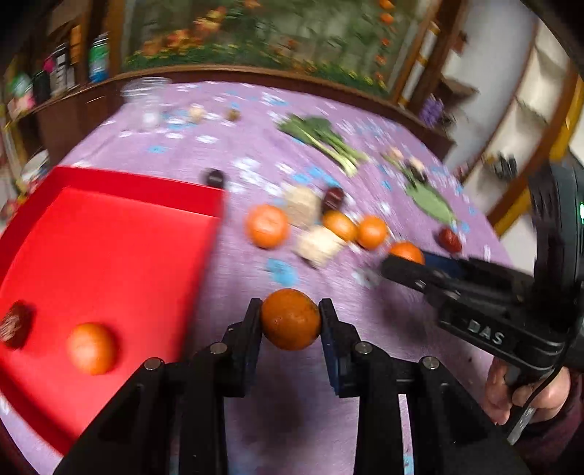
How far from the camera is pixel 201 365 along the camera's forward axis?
0.217 ft

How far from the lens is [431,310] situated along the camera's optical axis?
0.195 metres

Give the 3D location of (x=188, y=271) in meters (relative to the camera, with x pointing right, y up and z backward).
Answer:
(-0.080, -0.020, -0.161)

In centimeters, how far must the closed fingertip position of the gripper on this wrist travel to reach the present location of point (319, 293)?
5.5

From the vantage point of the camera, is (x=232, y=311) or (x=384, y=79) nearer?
(x=232, y=311)

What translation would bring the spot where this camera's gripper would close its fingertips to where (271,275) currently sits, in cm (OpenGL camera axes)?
(-1.6, 1.1, -4.8)

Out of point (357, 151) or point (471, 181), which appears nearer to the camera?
point (357, 151)

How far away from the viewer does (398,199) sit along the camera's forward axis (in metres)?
0.313

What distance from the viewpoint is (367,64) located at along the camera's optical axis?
102.8cm

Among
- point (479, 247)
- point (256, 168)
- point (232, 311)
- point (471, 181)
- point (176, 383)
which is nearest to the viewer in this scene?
point (176, 383)

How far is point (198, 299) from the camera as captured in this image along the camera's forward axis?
0.493ft

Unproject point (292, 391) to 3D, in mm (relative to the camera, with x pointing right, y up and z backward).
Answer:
(1, -96, -126)

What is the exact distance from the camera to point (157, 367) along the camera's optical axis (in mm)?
62

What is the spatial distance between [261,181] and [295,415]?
235mm

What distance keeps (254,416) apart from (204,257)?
0.409 ft

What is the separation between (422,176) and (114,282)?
0.480 metres

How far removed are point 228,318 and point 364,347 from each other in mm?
102

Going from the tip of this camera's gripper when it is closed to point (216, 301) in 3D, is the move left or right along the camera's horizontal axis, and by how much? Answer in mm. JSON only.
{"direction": "left", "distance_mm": 54}

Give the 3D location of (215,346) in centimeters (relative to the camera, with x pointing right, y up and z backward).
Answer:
(-3.0, -3.9, -7.8)

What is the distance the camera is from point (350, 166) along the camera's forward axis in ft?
1.041

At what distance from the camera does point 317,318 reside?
0.349 ft

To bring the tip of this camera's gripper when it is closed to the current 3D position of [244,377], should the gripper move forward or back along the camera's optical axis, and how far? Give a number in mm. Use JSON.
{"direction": "back", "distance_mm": 62}

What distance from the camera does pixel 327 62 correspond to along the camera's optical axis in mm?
1007

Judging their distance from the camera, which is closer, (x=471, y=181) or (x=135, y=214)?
(x=135, y=214)

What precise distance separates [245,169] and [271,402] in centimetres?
24.7

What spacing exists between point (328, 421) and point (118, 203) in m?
0.267

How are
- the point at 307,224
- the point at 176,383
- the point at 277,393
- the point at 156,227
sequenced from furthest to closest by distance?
1. the point at 307,224
2. the point at 156,227
3. the point at 277,393
4. the point at 176,383
